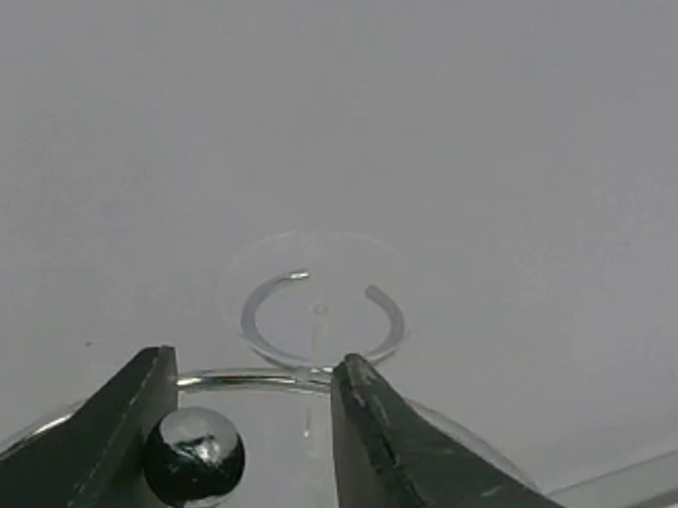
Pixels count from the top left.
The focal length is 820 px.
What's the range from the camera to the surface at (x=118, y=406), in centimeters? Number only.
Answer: 11.0
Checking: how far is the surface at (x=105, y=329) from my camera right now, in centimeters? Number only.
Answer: 27.3
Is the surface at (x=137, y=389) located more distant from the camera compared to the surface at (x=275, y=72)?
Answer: No
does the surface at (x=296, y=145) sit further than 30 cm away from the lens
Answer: No
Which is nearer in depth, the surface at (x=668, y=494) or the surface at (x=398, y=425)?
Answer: surface at (x=398, y=425)
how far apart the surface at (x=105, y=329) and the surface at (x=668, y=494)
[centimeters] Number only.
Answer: 34.4
